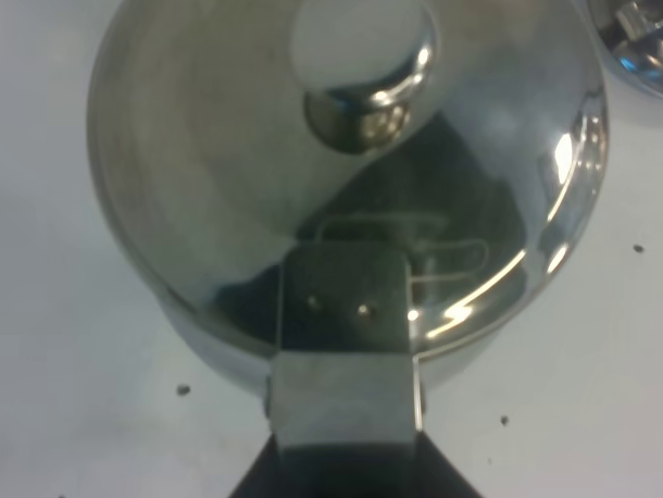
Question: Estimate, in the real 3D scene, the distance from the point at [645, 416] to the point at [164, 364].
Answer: ~18.2 cm

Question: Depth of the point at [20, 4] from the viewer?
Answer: ~25.3 cm

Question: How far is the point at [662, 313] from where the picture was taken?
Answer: ~25.4 cm

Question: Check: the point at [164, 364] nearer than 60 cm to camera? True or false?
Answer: true

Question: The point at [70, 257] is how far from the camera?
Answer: ~25.1 cm

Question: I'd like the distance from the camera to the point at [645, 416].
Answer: ~25.4 cm

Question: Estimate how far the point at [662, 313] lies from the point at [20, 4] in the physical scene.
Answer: ~27.1 cm

